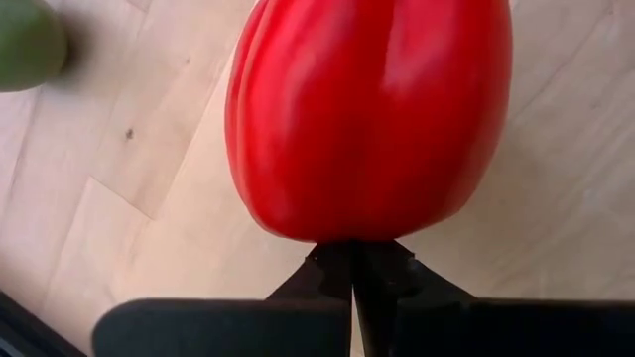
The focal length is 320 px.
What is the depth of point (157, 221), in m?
0.17
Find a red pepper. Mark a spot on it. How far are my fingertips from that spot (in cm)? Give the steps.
Where the fingertips would meet: pixel (350, 238), depth ≈ 11.0 cm
Red pepper: pixel (369, 94), depth ≈ 7.3 cm
Ahead = object depth - fingertip depth = 7.3 - 11.0 = -3.7 cm
Right of the fingertips ≈ 0.1 cm
Down from the fingertips ≈ -3.9 cm
Total distance = √(ahead² + right² + down²) = √((-3.7)² + 0.1² + (-3.9)²) = 5.4 cm
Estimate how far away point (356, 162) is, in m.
0.08
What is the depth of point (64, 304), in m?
0.20
